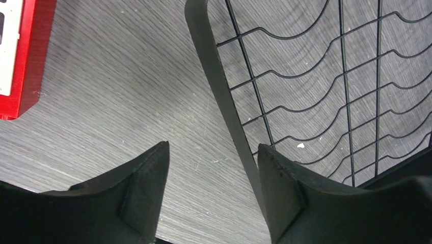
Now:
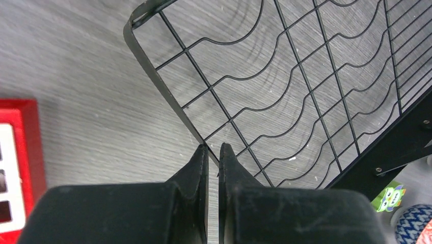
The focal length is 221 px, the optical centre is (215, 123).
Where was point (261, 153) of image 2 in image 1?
[273, 127]
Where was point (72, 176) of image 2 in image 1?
[74, 70]
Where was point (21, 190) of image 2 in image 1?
[17, 49]
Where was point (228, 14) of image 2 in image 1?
out of view
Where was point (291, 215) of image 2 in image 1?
on the gripper
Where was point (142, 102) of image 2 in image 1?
[174, 17]
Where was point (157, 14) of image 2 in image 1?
out of view
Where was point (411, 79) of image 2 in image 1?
out of view
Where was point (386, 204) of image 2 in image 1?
hidden
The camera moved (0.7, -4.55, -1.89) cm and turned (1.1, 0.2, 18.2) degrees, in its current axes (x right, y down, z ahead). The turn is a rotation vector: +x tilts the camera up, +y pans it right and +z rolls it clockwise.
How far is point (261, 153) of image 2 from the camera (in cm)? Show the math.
Match in image 1: (273, 127)
Lens distortion: small
Without the rotation = (273, 127) rotated by (-1.1, -0.2, -18.2) degrees = (271, 113)
Disparity in y = 113 - 153 = -40 px
Pixels from centre = 113 - 123 = -10 px
Depth = (focal length · move down - pixels from centre · move ahead) / disparity = (221 · (-4.55) - (-10) · (-1.89)) / (-40) = (-1005.55 - 18.9) / (-40) = -1024.45 / (-40) = 25.6 cm
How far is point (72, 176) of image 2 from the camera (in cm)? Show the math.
Match in image 1: (74, 70)
Lens distortion: small
Without the rotation = (74, 70) rotated by (-1.1, -0.2, -18.2) degrees = (64, 121)
Disparity in y = 121 - 176 = -55 px
Pixels from centre = 121 - 123 = -2 px
Depth = (focal length · move down - pixels from centre · move ahead) / disparity = (221 · (-4.55) - (-2) · (-1.89)) / (-55) = (-1005.55 - 3.78) / (-55) = -1009.33 / (-55) = 18.4 cm
